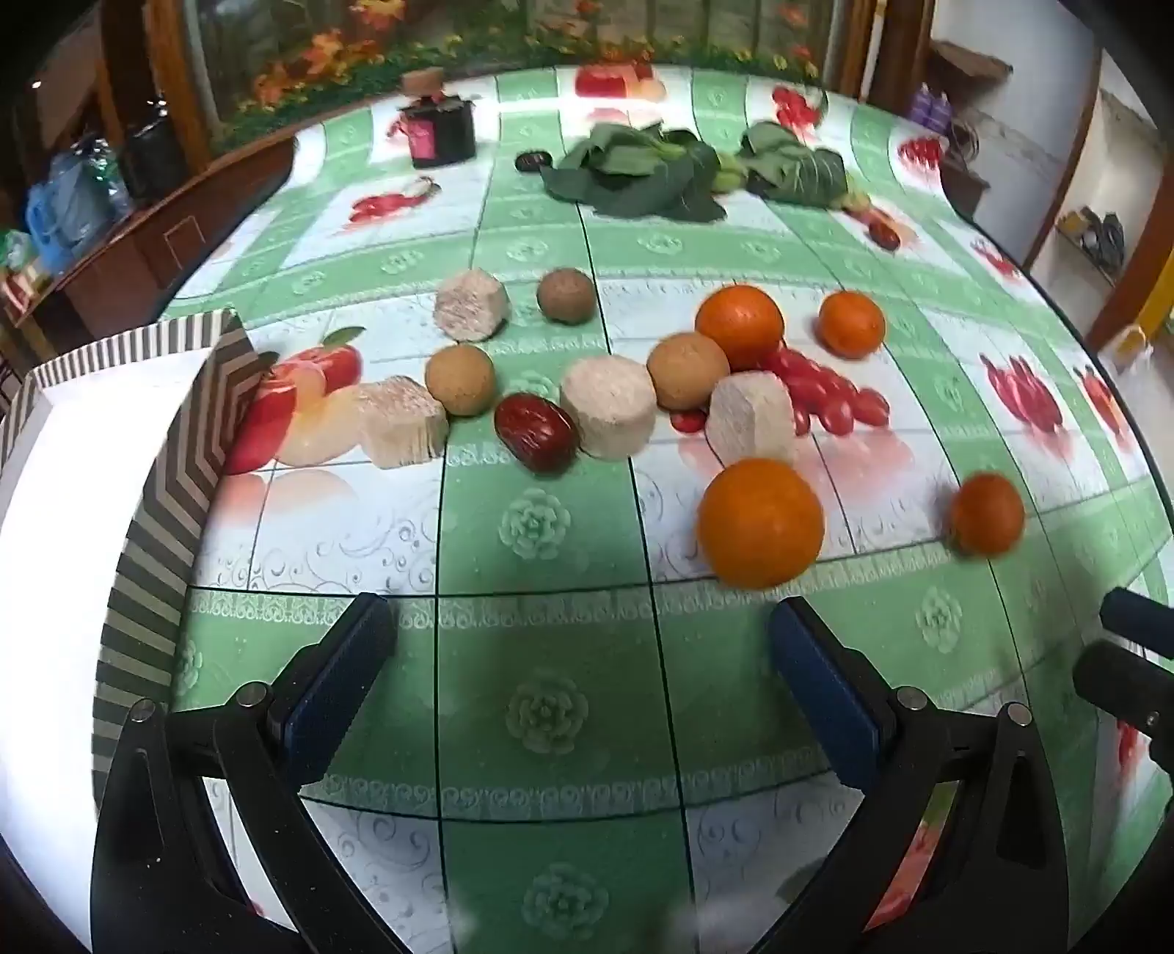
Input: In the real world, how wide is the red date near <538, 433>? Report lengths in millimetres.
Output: 19mm
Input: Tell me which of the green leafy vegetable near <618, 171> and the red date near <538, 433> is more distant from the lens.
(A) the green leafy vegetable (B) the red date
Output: A
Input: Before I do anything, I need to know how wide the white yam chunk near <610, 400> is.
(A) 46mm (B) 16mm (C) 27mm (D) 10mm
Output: C
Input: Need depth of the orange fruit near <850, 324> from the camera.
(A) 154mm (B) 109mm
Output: A
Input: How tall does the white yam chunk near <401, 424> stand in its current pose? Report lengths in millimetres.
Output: 18mm
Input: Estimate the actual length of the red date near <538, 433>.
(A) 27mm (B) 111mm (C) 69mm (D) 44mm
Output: A
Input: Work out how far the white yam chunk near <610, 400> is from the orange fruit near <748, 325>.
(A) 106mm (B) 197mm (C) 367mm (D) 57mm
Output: D
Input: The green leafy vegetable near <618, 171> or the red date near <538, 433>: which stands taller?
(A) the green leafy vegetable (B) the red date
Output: A
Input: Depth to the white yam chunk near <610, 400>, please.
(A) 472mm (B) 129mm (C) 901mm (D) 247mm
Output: B
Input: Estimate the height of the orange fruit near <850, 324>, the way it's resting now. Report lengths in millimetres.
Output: 25mm
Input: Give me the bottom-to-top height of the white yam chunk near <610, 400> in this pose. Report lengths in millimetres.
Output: 19mm
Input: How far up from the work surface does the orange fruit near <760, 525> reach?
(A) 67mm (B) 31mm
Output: B
